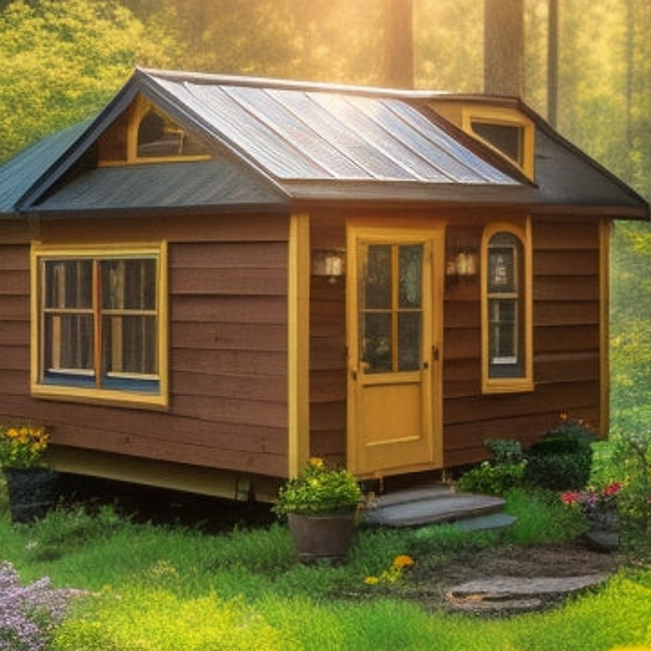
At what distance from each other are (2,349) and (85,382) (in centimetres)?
151

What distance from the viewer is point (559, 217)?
42.5 ft

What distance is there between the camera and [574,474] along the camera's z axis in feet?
39.4

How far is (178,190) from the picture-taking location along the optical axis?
10.8 m

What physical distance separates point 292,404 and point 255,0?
23894 millimetres

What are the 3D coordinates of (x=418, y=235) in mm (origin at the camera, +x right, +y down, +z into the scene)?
(745, -722, 11182)

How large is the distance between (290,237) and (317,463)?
65.6 inches

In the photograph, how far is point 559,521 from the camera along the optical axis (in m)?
10.7

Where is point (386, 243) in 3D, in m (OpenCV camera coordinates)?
(0.47, -0.65, 10.89)

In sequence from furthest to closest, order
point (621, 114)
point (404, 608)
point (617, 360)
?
point (621, 114) > point (617, 360) > point (404, 608)

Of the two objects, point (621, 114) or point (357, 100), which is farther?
point (621, 114)

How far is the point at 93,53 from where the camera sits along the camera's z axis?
86.2ft

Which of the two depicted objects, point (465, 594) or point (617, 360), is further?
point (617, 360)

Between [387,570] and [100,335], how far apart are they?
13.1 feet

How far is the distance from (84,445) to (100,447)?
0.74ft

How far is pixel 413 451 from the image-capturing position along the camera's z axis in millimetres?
11201

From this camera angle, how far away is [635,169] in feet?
123

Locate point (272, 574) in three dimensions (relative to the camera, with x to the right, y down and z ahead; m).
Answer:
(-0.37, 1.70, 9.46)

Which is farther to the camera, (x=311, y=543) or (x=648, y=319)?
(x=648, y=319)

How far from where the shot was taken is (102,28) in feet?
87.6

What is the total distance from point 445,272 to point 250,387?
210cm

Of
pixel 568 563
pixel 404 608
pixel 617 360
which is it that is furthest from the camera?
pixel 617 360

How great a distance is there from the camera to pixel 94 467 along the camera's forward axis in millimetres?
12605
